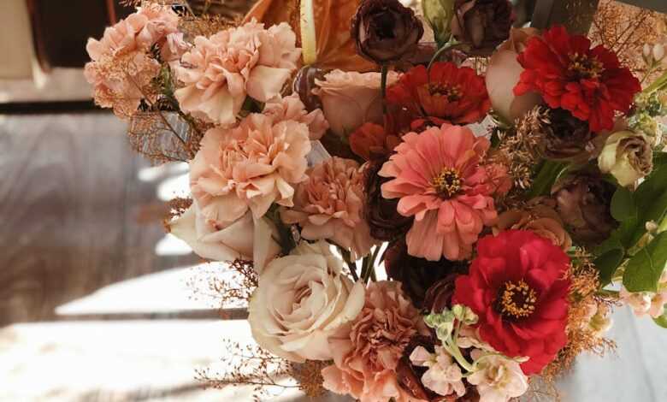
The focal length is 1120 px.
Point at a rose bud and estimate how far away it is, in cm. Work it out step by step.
Position in the image: (510, 78)
Opposite edges: (507, 122), (512, 29)
Size in the image = √((512 - 507)² + (122 - 29)²) = 93 px
Real size ≈ 5.6 cm
Distance = focal length × real size / size in the image = 1120 × 5.6 / 93 = 67.4 cm
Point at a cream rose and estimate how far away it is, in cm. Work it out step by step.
Position in the image: (303, 304)
Opposite edges: (271, 351), (335, 257)
Size in the image = √((335 - 271)² + (351 - 257)²) = 114 px
Real size ≈ 6.9 cm
Distance = focal length × real size / size in the image = 1120 × 6.9 / 114 = 67.8 cm
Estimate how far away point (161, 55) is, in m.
0.744
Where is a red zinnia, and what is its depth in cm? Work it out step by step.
Position in the image: (519, 295)
Opposite edges: (502, 232), (538, 372)
Size in the image = √((538 - 502)² + (372 - 232)²) = 145 px
Real size ≈ 7.9 cm
Distance = focal length × real size / size in the image = 1120 × 7.9 / 145 = 61.0 cm
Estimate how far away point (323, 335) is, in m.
0.664
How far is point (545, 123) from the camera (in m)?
0.633
